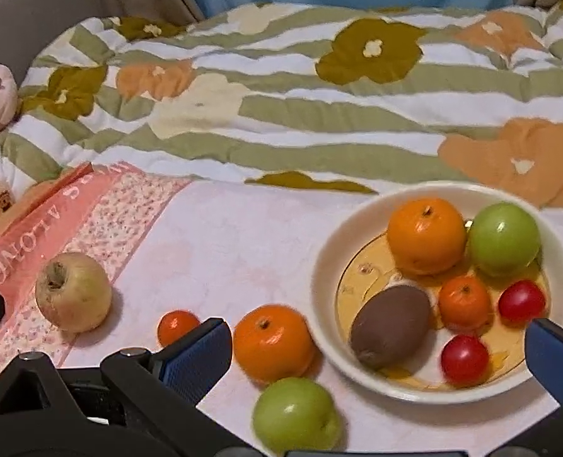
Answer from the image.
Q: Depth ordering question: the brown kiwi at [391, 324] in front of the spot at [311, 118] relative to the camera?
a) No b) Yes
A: b)
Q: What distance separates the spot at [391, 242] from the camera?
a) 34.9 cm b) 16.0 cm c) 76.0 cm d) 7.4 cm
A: a)
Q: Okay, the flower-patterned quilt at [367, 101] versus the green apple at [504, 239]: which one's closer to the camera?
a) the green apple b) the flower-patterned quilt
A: a)
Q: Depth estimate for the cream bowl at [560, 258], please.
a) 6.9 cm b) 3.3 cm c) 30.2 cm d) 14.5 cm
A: c)
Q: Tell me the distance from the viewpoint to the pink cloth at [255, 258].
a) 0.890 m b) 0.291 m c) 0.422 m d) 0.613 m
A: c)
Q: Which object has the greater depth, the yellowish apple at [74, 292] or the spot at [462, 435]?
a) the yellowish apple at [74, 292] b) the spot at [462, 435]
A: a)
